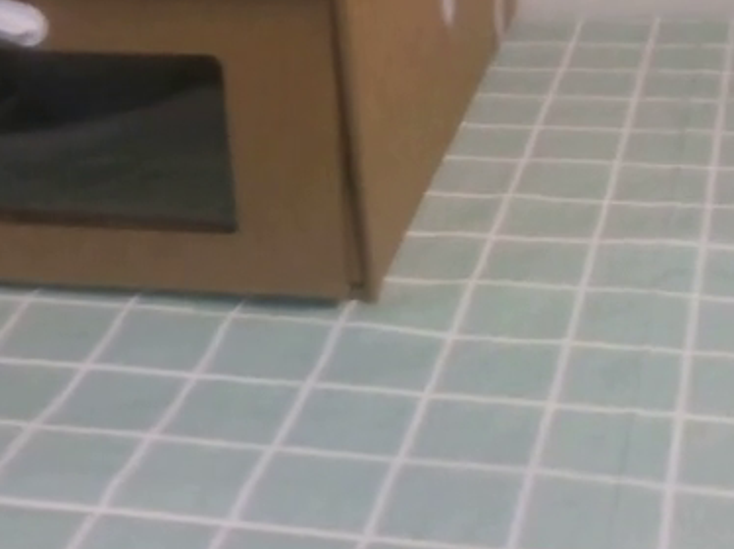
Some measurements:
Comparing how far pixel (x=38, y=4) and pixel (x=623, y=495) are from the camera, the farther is pixel (x=38, y=4).
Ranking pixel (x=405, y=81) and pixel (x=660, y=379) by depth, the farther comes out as pixel (x=405, y=81).
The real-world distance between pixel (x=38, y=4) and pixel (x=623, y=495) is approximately 12 inches.
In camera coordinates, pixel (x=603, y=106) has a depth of 26 inches.
